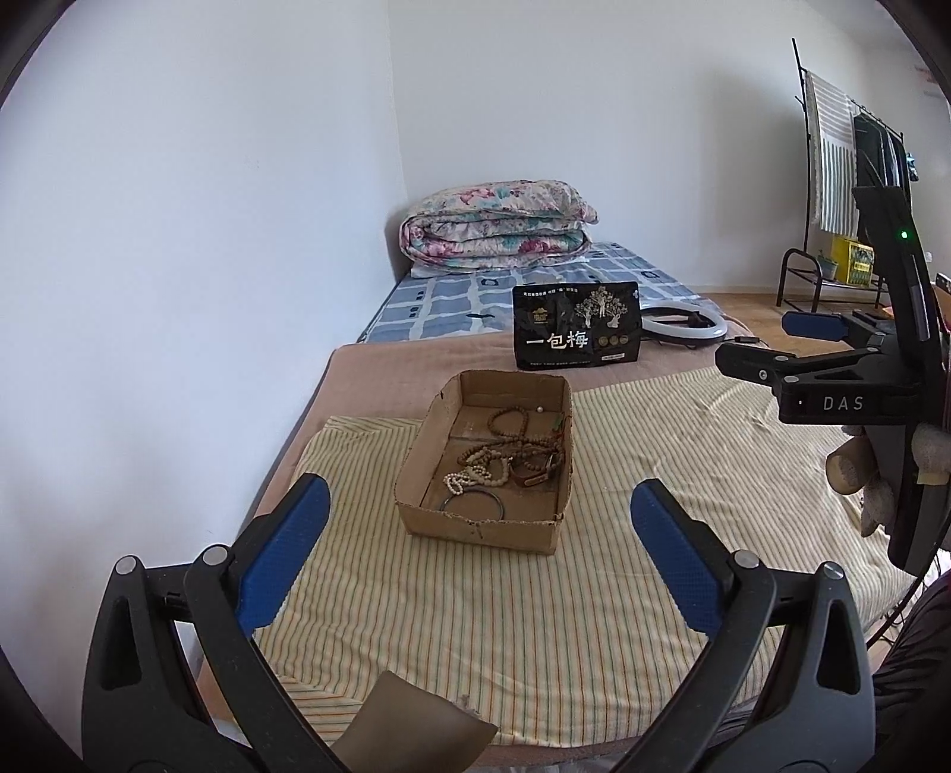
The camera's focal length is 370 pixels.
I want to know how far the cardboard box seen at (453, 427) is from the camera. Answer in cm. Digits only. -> 51.8
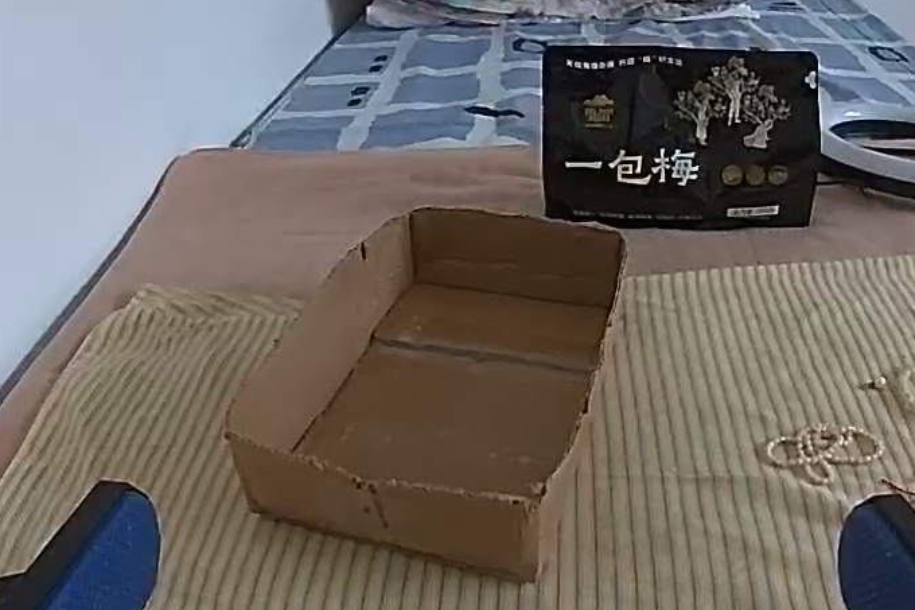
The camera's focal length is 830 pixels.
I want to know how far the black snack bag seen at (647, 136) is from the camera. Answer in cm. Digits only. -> 67.3
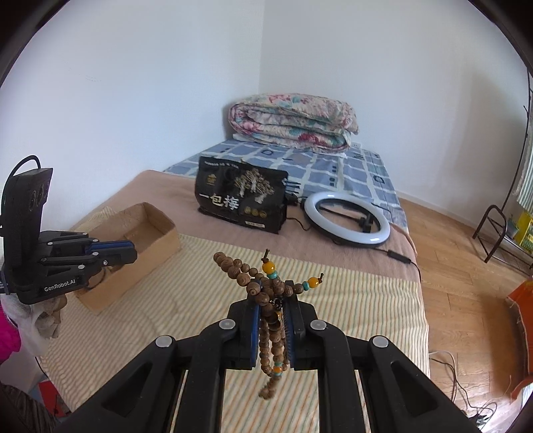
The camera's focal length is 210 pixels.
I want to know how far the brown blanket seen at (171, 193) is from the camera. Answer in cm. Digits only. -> 61.0
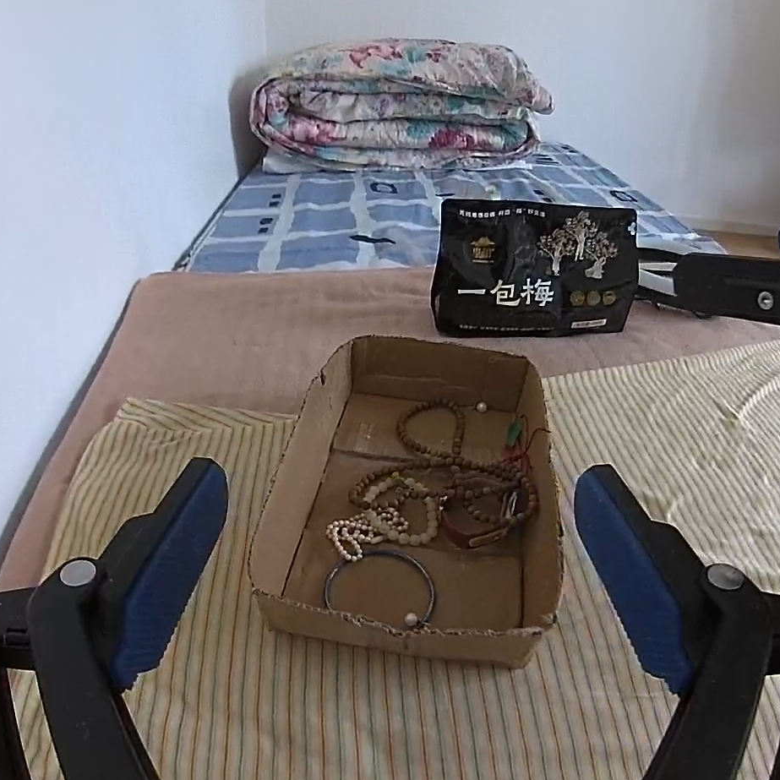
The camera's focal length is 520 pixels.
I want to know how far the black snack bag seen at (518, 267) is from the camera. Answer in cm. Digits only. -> 55.7
